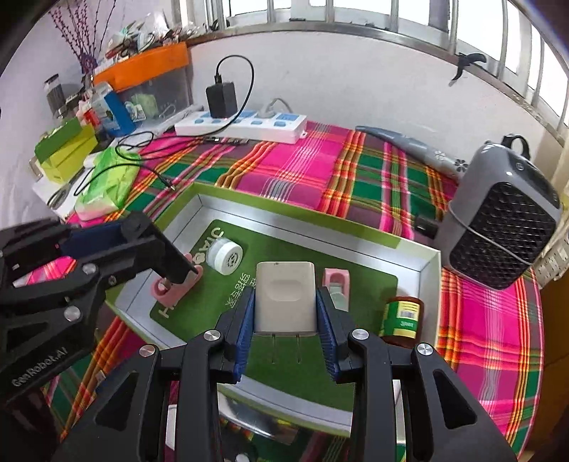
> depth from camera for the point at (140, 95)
About 37.1 centimeters from the camera.
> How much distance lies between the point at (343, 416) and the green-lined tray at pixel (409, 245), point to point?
They're about 13.8 centimeters apart.
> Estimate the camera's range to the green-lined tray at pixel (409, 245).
Roughly 15.4 centimeters.
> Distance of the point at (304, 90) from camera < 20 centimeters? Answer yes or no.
no
